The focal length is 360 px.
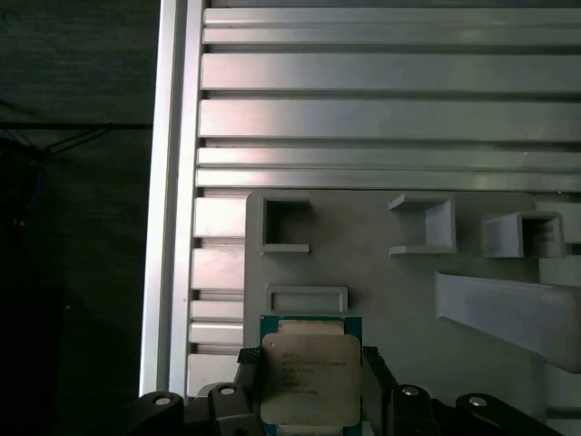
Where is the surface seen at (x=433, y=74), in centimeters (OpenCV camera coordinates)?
(11.6, -11.7, 28.6)

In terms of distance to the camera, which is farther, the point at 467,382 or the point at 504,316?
the point at 467,382

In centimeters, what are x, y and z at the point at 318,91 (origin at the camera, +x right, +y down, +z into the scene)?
(2.4, -10.5, 28.9)

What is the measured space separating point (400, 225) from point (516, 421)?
0.182 meters

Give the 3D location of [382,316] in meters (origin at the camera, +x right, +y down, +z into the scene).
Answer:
(0.069, 0.069, 0.263)

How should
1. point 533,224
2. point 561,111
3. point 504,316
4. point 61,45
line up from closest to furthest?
point 504,316
point 533,224
point 561,111
point 61,45

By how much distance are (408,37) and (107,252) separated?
1.101 metres

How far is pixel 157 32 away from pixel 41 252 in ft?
2.697

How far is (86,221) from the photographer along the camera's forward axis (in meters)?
1.145

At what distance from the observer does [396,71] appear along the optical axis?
288 mm

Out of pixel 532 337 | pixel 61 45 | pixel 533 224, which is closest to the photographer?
pixel 532 337

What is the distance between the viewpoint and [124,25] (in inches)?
48.31

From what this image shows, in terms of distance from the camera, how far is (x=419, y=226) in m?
0.269

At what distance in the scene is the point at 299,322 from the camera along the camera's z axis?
16.3cm

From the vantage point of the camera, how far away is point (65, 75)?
48.08 inches

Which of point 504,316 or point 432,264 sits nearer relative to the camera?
point 504,316

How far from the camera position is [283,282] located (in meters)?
0.268

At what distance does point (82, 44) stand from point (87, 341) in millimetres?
994

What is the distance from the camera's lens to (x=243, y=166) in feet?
0.941

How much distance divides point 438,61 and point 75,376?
1.271 metres

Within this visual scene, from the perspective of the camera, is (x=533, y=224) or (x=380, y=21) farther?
(x=380, y=21)

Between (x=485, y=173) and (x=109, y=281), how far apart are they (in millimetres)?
1125

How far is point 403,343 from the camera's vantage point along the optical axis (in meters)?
0.261
